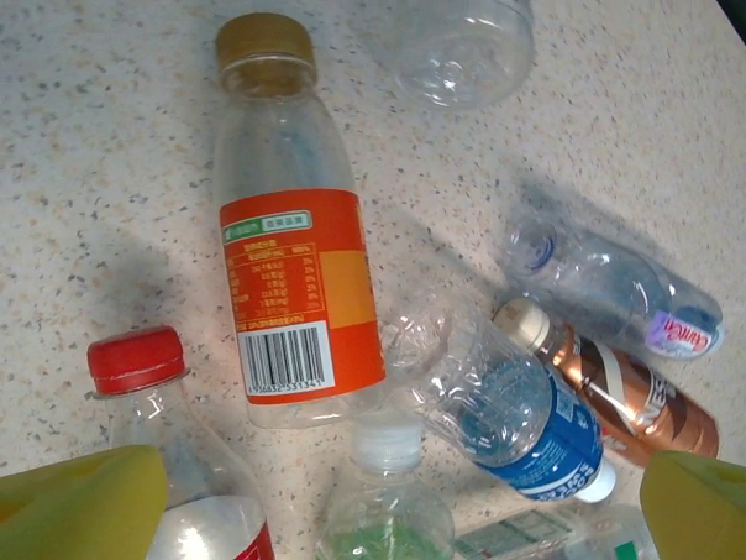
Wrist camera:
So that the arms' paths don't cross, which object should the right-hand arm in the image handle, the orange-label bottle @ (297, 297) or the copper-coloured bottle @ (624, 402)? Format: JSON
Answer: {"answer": "the copper-coloured bottle"}
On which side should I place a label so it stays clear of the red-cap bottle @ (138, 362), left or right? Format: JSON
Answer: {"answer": "right"}
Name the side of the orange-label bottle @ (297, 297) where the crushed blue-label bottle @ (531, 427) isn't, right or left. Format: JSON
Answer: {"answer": "left"}
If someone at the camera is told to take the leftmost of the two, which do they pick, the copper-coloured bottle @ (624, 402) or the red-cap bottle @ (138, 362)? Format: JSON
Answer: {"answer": "the red-cap bottle"}
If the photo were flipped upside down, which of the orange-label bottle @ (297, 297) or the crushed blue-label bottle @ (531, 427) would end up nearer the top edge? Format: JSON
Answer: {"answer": "the crushed blue-label bottle"}
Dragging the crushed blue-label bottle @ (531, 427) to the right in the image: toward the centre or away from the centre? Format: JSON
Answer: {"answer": "away from the centre"}
